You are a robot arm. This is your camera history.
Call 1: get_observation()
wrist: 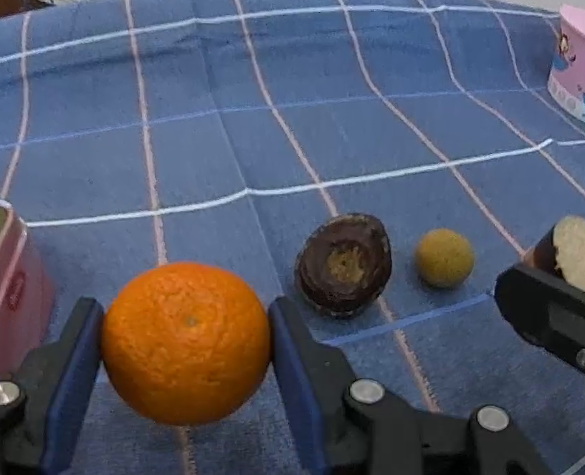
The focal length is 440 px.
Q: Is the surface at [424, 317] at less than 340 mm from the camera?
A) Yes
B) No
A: A
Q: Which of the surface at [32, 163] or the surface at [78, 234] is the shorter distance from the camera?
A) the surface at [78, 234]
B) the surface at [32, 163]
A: A
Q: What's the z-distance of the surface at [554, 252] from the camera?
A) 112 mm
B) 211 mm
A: A
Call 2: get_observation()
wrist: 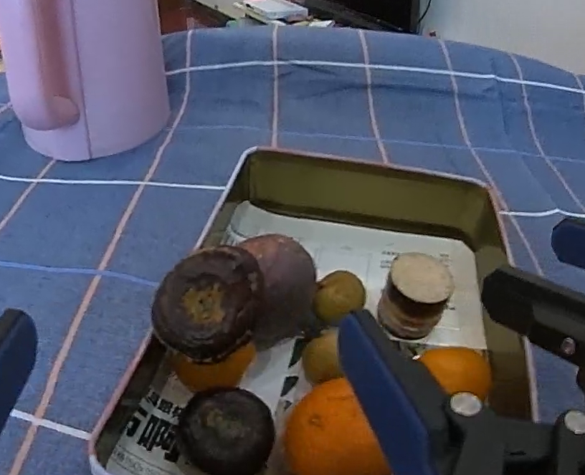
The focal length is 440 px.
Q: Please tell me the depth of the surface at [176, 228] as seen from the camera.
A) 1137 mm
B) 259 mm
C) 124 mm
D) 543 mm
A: B
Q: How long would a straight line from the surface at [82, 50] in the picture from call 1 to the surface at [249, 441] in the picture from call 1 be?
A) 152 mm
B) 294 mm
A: B
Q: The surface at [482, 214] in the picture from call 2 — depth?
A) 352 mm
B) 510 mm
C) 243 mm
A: C
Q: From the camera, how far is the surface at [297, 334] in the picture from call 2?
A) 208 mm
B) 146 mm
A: A
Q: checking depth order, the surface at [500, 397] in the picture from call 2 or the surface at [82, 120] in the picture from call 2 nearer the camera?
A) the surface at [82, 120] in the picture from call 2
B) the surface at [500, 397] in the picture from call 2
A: B
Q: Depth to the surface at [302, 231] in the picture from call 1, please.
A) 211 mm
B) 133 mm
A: A
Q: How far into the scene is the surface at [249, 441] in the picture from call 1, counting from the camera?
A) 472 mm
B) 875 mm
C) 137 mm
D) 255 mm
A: C
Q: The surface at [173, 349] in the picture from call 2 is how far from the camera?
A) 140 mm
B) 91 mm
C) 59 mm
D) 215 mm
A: A
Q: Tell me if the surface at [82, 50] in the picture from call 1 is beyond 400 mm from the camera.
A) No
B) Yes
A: A
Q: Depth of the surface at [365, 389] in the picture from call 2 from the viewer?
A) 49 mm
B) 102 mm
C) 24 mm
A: B
